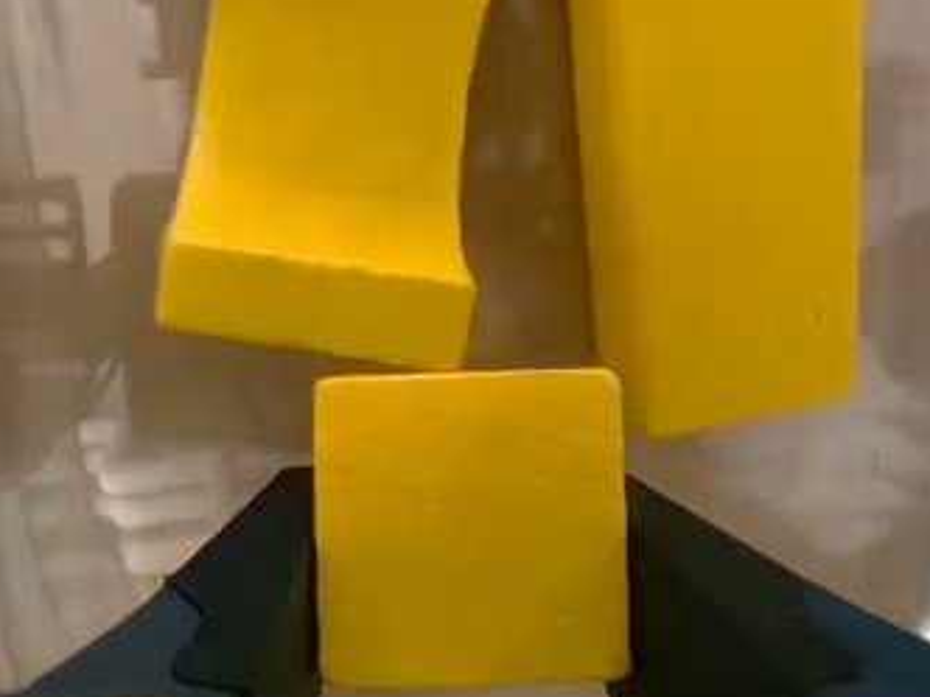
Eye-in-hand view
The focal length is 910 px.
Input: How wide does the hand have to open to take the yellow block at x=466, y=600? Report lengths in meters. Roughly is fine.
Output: 0.03 m
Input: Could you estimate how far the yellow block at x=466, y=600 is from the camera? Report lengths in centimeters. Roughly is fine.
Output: 9 cm
